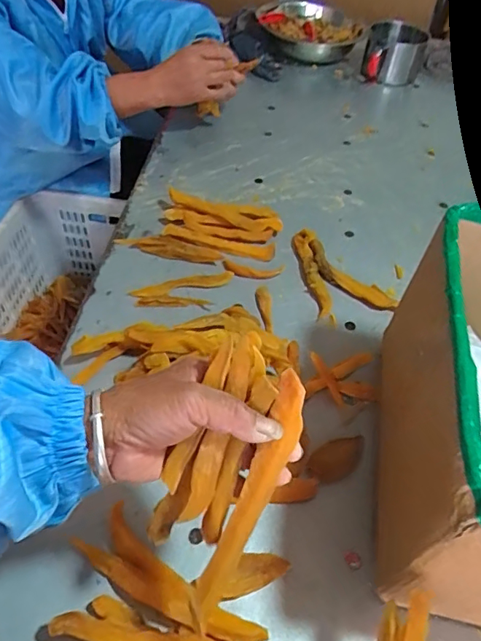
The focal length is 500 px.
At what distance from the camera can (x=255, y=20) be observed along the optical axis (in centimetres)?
114.3

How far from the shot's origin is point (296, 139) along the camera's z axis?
0.934m

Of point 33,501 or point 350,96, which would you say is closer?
point 33,501

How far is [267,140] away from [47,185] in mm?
484

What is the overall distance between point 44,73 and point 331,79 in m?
0.624

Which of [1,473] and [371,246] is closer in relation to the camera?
[1,473]

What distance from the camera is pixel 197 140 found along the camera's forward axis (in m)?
0.909

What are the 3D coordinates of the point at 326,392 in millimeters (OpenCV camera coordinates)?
(103, 86, 594)

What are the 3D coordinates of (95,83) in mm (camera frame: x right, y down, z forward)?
(-232, -381, 804)

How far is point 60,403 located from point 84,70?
67.3 centimetres

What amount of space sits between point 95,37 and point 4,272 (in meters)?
0.515

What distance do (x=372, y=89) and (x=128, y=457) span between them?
106.0cm

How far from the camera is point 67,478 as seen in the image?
0.309 m

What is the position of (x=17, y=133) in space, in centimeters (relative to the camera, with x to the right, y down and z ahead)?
(-38.8, -32.4, 86.8)

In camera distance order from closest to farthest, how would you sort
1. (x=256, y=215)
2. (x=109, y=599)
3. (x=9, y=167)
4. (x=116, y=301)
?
1. (x=109, y=599)
2. (x=116, y=301)
3. (x=256, y=215)
4. (x=9, y=167)

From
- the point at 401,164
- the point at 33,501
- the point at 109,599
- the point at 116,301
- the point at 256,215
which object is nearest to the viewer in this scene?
the point at 33,501

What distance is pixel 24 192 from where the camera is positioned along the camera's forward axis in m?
1.061

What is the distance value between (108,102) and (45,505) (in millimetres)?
704

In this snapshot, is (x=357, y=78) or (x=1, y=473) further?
(x=357, y=78)

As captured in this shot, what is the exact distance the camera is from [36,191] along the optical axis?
3.490 ft

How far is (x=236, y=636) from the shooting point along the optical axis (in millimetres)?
402

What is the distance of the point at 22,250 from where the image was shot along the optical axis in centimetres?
108.8

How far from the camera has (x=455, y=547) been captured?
32.1 cm
